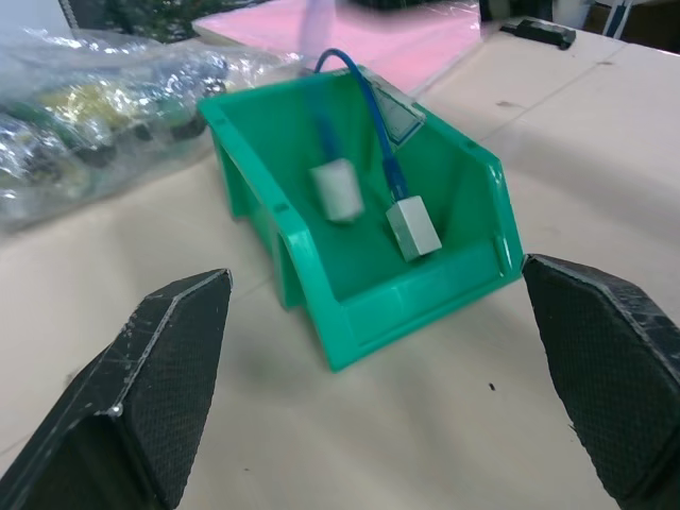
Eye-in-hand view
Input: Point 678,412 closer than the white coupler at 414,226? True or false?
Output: true
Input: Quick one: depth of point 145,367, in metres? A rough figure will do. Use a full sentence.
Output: The camera sees point 145,367 at a depth of 0.06 metres.
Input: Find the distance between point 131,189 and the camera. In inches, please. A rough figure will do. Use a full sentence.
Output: The distance from the camera to point 131,189 is 13 inches.
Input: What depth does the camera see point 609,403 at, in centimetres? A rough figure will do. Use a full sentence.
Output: Point 609,403 appears at a camera distance of 7 centimetres.
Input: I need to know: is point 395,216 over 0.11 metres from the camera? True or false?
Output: true
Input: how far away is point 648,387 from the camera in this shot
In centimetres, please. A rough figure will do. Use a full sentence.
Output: The depth of point 648,387 is 6 centimetres.
